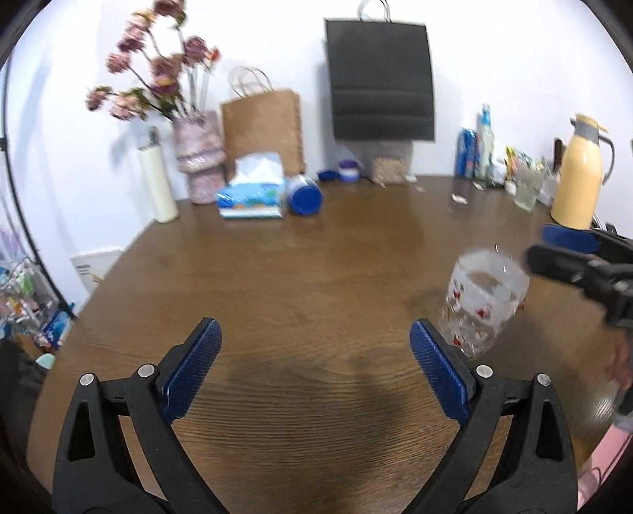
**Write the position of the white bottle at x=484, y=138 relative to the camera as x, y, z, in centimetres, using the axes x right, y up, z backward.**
(55.6, 37.2, -59.0)

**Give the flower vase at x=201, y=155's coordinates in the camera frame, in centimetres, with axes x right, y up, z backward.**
(-27.5, 23.1, -51.2)

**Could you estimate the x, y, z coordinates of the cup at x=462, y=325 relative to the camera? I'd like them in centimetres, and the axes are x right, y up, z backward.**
(12.0, -6.0, -16.5)

